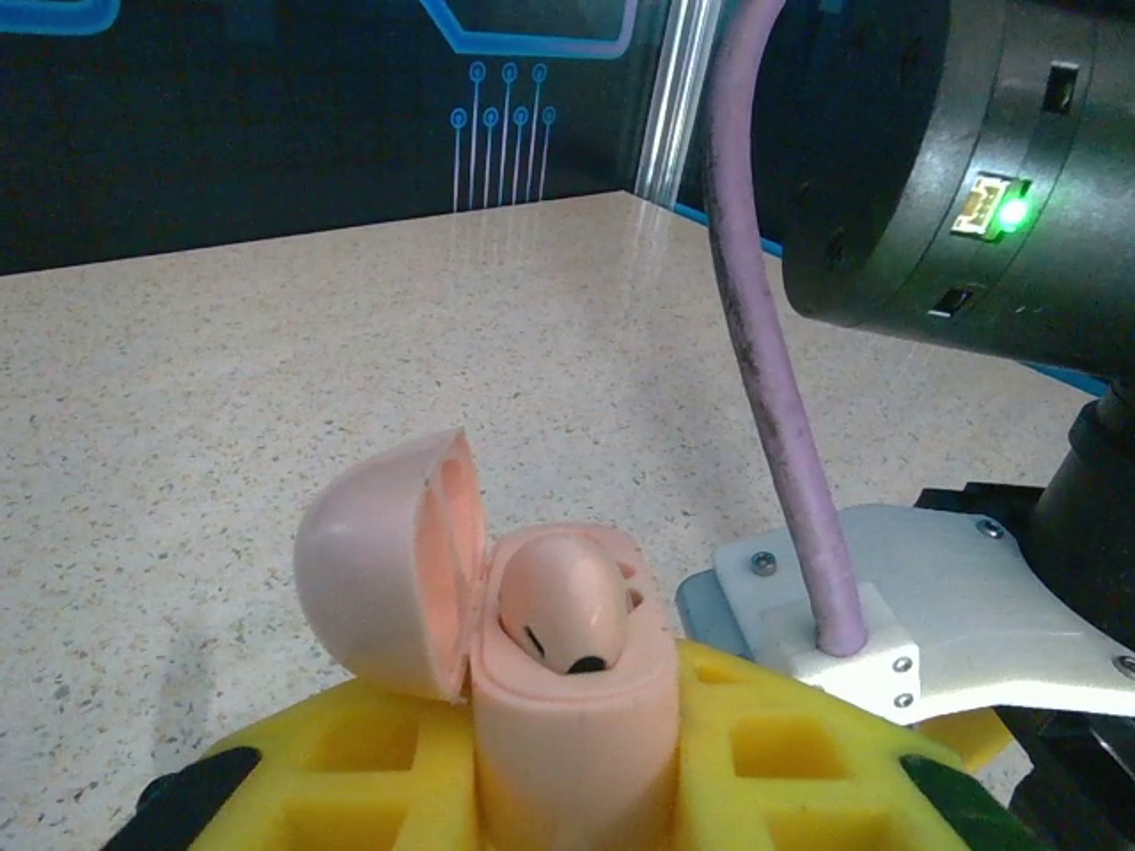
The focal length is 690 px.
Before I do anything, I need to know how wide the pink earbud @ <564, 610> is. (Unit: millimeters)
13 mm.

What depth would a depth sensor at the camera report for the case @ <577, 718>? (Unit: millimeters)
57 mm.

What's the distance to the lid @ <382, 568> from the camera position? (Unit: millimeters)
58 mm.

